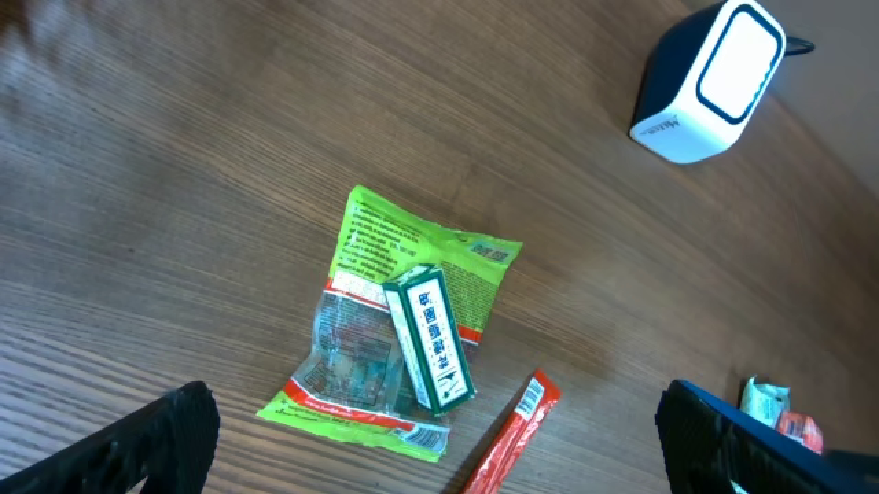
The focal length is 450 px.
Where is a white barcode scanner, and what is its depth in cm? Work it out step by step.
Location: (718, 54)
Endpoints: (654, 49), (755, 105)
Size in the image = sqrt((755 - 654)**2 + (105 - 49)**2) = 115 px
True size ~ 10.3 cm
Distance = focal length * true size / size in the image = 450 * 10.3 / 115 = 40.3 cm
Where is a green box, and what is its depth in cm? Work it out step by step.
Location: (416, 292)
Endpoints: (410, 271), (450, 407)
Size in the image = sqrt((450 - 410)**2 + (407 - 271)**2) = 142 px
True size ~ 9.6 cm
Distance = focal length * true size / size in the image = 450 * 9.6 / 142 = 30.4 cm
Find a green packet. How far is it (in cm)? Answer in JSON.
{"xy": [346, 398], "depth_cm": 28.2}
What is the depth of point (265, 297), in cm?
29.2
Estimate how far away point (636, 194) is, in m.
0.436
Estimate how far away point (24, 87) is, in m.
0.241
